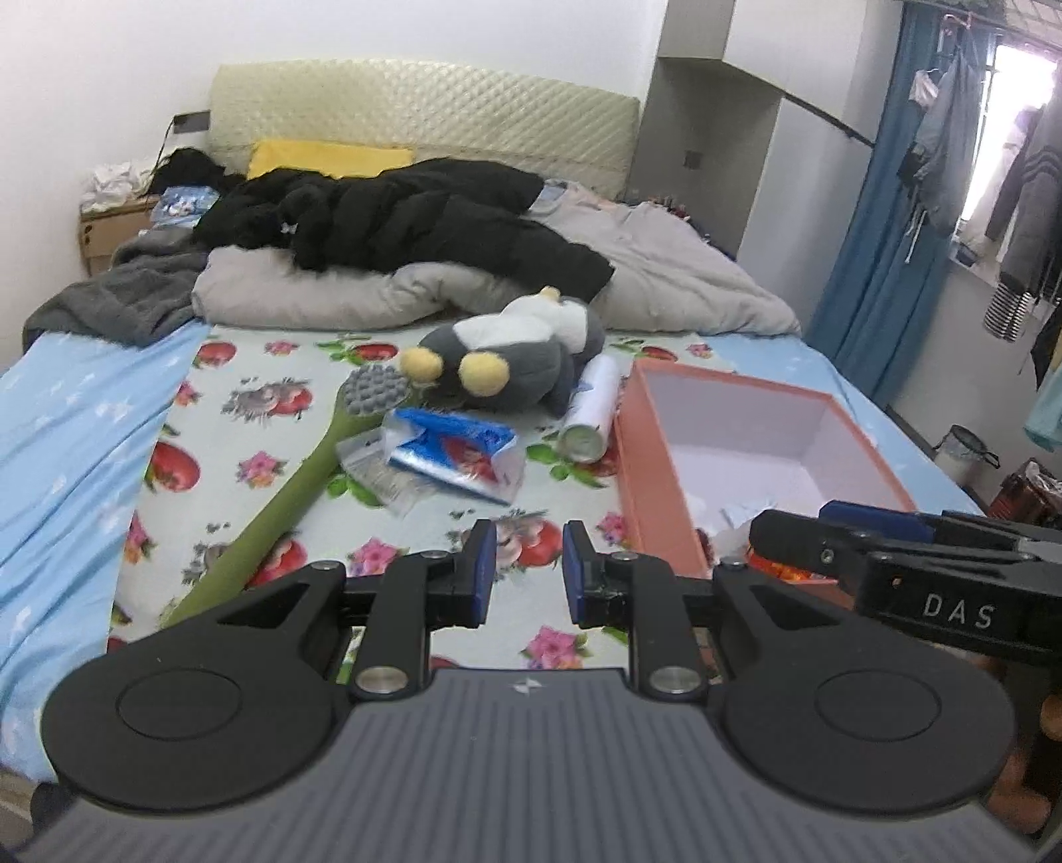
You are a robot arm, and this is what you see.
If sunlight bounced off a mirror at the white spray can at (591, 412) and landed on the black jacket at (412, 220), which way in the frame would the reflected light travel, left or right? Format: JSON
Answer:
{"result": "left"}
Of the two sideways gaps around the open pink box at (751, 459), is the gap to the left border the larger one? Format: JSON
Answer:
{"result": "yes"}
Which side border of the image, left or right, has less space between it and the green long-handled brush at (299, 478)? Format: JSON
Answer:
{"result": "left"}
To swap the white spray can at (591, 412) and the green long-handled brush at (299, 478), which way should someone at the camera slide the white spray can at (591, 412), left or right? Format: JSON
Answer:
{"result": "left"}
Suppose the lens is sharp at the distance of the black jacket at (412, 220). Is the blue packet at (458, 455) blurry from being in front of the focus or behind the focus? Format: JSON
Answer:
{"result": "in front of the focus"}
